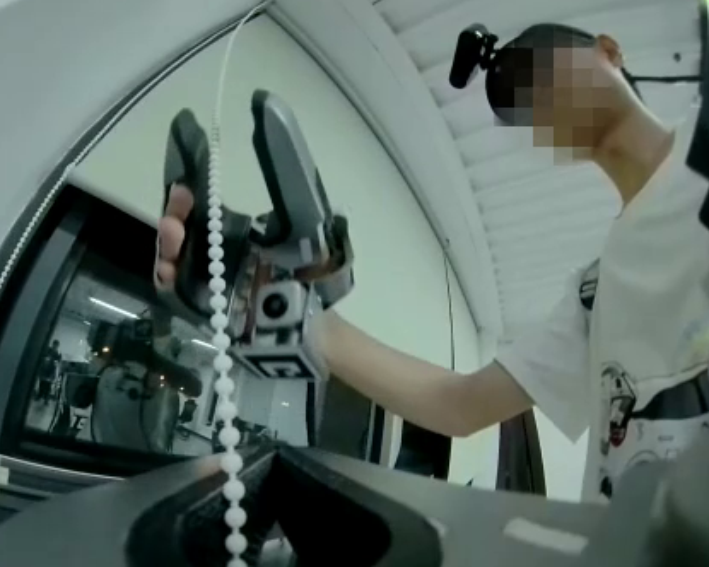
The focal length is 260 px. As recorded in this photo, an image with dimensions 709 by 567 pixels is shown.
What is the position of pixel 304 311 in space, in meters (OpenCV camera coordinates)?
(-0.030, 0.017, 0.157)

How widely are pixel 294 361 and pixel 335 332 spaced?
0.281ft

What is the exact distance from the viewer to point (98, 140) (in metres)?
0.19

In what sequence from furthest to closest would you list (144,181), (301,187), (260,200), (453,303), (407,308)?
(453,303)
(407,308)
(260,200)
(144,181)
(301,187)

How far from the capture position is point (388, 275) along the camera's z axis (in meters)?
0.82

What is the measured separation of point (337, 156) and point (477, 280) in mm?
2006

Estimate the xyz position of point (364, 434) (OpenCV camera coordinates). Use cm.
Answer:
(4.4, 39.4, 62.4)

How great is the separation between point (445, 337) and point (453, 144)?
1107 mm

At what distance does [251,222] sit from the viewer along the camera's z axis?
7.35 inches

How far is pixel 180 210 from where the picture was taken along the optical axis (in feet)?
0.39

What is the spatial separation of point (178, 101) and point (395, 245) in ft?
2.56

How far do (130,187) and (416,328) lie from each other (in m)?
0.90

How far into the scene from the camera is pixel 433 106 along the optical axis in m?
1.29

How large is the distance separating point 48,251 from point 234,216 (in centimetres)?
23.4

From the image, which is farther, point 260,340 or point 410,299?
point 410,299

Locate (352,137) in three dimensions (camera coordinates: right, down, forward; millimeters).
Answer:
(15, -533, 922)

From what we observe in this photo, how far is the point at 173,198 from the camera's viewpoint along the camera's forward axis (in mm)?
113

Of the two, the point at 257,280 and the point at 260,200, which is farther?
the point at 260,200

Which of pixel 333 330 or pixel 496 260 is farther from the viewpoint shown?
pixel 496 260

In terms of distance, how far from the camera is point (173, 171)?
0.367ft

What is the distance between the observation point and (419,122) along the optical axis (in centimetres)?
123.1

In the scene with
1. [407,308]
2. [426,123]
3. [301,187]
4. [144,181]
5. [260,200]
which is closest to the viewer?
[301,187]

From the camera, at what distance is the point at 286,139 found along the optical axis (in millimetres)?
127
